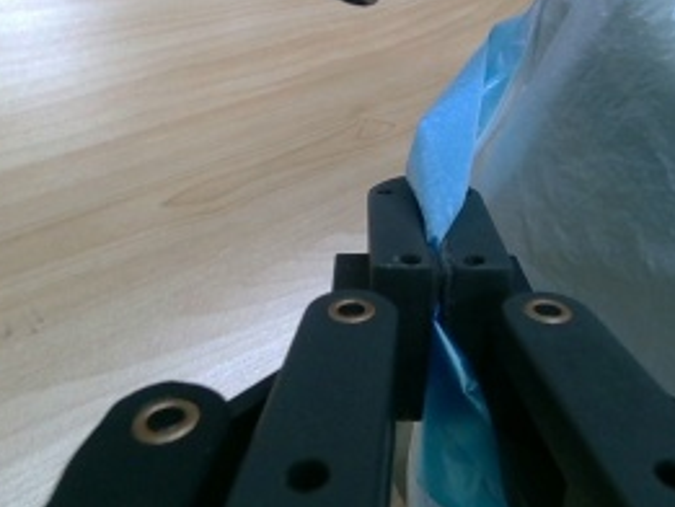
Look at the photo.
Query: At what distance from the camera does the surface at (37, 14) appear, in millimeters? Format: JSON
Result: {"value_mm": 321}
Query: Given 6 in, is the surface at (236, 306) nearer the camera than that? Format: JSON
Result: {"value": false}
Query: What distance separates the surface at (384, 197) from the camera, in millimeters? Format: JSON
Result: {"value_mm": 108}
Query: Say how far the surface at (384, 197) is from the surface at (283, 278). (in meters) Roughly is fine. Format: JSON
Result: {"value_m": 0.17}
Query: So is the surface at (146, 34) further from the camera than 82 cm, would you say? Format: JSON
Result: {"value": false}
